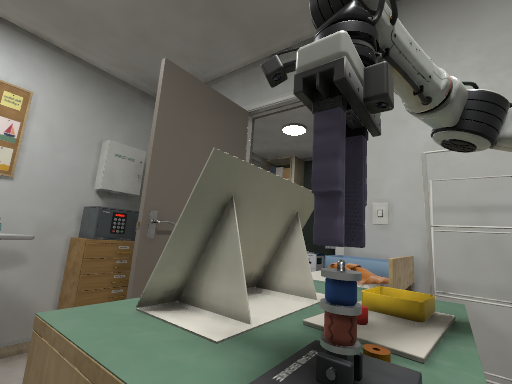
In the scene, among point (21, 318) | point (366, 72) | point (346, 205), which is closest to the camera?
point (366, 72)

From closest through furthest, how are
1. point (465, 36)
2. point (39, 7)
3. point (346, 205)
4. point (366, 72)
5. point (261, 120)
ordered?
1. point (366, 72)
2. point (346, 205)
3. point (465, 36)
4. point (39, 7)
5. point (261, 120)

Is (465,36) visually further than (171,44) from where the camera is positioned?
No

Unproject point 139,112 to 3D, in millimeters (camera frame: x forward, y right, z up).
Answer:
(2772, -1247, 851)

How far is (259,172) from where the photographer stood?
49.2cm

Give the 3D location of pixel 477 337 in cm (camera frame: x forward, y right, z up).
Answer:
(110.5, 94.5, -62.1)

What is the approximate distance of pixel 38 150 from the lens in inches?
81.36

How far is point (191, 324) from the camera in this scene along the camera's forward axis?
0.379 metres

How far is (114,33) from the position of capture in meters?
2.008

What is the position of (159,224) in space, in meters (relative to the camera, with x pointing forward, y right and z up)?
(1.456, -0.542, -0.183)

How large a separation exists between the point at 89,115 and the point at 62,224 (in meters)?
1.001

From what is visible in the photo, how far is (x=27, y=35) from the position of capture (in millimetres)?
2044

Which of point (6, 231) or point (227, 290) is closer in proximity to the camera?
point (227, 290)

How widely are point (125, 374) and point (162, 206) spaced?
1.303 meters

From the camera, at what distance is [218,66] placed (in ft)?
7.588

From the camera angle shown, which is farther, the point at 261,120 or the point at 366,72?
the point at 261,120

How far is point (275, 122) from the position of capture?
3346 millimetres

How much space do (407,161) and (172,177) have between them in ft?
4.321

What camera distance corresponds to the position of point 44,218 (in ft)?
6.817

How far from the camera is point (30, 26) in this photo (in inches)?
78.68

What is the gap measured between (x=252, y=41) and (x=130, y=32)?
0.938 m

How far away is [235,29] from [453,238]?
188.8 centimetres

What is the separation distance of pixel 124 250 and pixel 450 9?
277.5 centimetres
